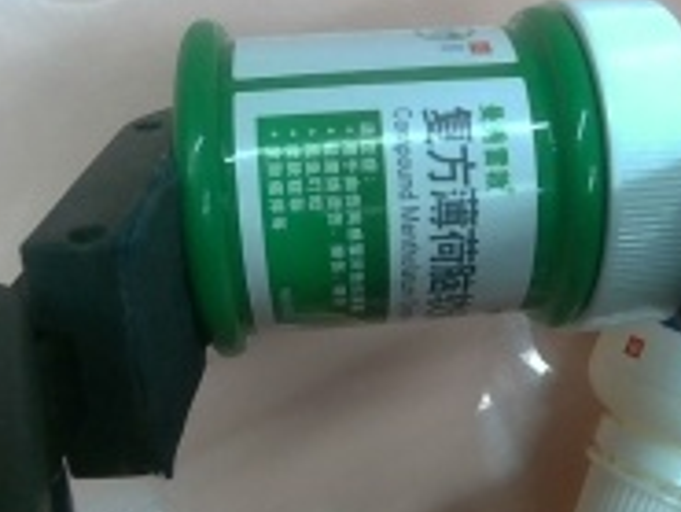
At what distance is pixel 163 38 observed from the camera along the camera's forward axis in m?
0.127

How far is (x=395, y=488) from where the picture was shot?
0.137 metres

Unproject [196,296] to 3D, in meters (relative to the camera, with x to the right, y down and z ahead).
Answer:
(-0.015, 0.004, 0.084)

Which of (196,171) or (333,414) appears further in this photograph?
(333,414)

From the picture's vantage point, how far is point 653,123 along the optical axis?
7.5cm

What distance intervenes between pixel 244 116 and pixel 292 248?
0.046 feet

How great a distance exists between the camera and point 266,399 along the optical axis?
0.439 ft

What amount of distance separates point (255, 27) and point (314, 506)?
0.079 m

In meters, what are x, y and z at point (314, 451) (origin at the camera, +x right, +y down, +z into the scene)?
(-0.004, 0.032, 0.135)

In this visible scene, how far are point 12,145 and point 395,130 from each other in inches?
2.96

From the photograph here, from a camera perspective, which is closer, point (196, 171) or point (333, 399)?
point (196, 171)

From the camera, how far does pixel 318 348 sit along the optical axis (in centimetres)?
13.3

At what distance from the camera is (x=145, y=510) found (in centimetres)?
13.5

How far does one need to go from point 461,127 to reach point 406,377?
6.6 cm

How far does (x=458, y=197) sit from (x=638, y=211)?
0.017 m

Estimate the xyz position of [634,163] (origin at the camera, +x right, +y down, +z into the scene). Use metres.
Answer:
(0.028, -0.009, 0.074)

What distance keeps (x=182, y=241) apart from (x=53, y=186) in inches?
2.15

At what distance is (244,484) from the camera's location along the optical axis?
13.5 cm

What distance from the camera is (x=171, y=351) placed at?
79 millimetres

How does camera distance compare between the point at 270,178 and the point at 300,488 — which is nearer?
the point at 270,178

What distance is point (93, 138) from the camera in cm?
12.8
